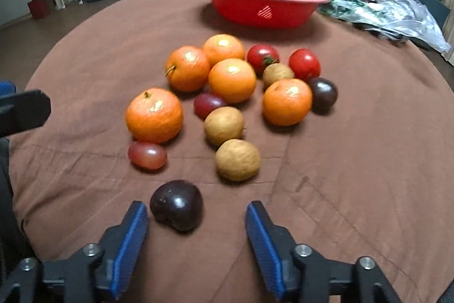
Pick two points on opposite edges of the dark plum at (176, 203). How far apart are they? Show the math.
True size ~ 3.0 cm
Edges: (154, 192), (202, 216)
Apparent size = sqrt((202 - 154)**2 + (216 - 192)**2) = 54 px
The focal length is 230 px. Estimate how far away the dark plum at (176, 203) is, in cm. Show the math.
Depth = focal length * true size / apparent size = 230 * 3.0 / 54 = 12.8 cm
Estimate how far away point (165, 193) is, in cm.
12.1
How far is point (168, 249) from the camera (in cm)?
12.0
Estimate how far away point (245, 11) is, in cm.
24.1
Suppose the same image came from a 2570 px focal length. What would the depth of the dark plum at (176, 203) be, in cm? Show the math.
Depth = focal length * true size / apparent size = 2570 * 3.0 / 54 = 142.8 cm
